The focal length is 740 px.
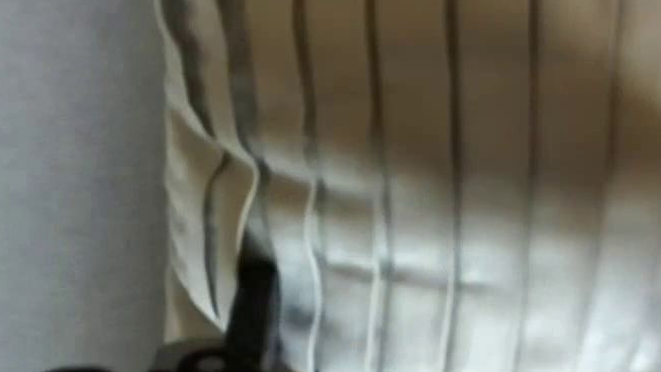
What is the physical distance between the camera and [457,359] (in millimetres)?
160

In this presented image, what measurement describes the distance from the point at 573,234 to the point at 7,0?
0.713ft

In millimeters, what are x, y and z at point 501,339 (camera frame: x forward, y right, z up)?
(157, 37, -33)

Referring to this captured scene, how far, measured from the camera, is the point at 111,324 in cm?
29.6

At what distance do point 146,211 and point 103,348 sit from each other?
6.1 centimetres

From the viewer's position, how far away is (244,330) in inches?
5.10

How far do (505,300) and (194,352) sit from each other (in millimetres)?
70

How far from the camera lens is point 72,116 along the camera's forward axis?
27.8cm

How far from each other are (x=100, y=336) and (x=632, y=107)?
229mm

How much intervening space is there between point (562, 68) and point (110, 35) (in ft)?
0.598

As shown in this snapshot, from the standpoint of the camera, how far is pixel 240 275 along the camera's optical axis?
0.154 m

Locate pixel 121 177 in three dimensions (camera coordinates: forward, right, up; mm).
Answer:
(283, -80, 3)

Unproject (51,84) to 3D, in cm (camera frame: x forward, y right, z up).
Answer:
(27.5, -10.3, 3.7)

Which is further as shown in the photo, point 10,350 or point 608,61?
point 10,350

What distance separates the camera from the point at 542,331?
0.155 metres

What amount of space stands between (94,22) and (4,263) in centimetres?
10.1

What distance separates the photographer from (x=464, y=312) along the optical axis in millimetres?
156

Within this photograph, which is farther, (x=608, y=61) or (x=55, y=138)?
(x=55, y=138)

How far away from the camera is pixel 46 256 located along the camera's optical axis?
290 mm

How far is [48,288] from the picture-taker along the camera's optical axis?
0.959 feet
